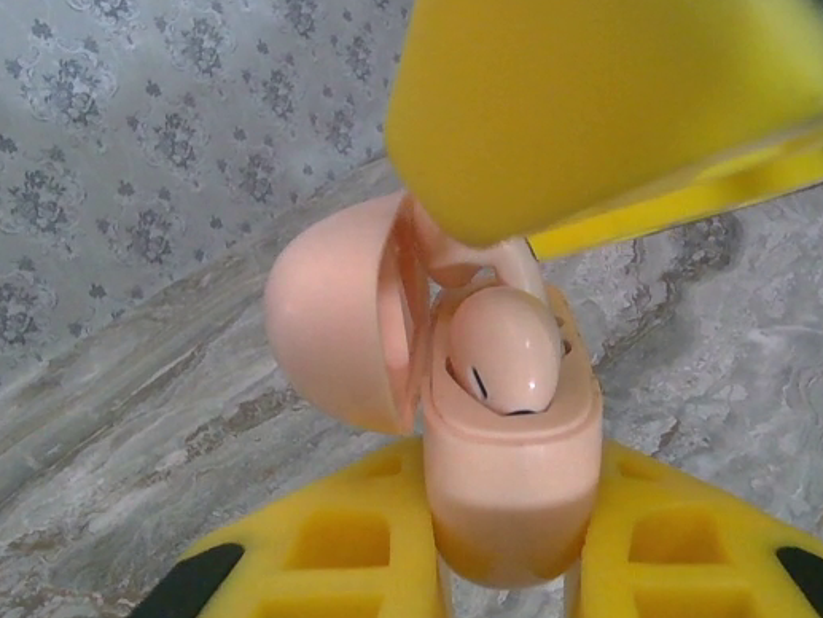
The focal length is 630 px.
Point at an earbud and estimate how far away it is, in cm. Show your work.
Pixel: (502, 333)
Endpoints: (504, 287), (504, 414)
Span in the image = 414 - 287 = 127 px
Actual span: about 1.4 cm
Distance from the camera = focal length * actual span / span in the image = 630 * 1.4 / 127 = 6.9 cm
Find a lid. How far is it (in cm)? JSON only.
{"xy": [347, 295], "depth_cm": 6.6}
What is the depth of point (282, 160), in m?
0.634
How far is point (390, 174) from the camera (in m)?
0.647
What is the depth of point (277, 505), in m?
0.069
